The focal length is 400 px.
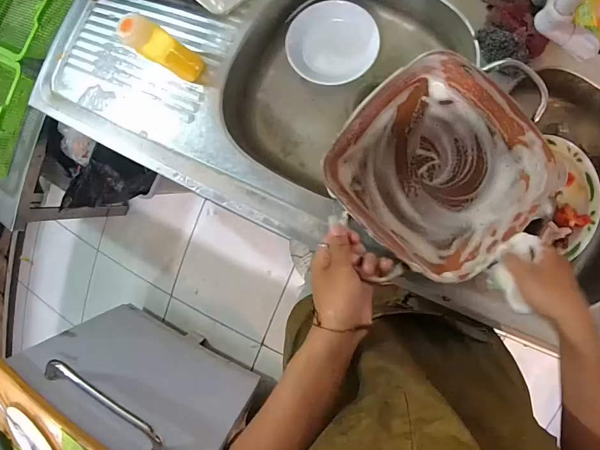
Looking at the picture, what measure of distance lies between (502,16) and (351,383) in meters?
0.553

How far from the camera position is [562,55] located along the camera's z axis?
500mm

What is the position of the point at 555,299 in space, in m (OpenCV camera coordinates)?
(0.266, 0.079, 0.348)

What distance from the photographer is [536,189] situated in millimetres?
445

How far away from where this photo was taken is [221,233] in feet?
4.724

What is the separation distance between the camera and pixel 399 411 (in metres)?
0.308

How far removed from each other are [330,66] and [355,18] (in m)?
0.095

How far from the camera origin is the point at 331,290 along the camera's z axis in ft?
1.321

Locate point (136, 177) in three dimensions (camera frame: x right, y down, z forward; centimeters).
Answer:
(-36.3, -10.4, 81.3)

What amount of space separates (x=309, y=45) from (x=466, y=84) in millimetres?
293

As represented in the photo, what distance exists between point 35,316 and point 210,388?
1159mm

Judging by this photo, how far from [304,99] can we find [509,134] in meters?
0.345

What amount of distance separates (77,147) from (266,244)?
784mm

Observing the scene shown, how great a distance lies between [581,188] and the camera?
52.1 centimetres

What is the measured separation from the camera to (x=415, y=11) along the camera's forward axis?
0.594 metres

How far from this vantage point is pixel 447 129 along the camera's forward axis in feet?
1.683

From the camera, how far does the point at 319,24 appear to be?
0.617 meters

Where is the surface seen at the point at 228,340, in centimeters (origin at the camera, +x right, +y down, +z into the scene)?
(-27.6, 42.2, 141.1)
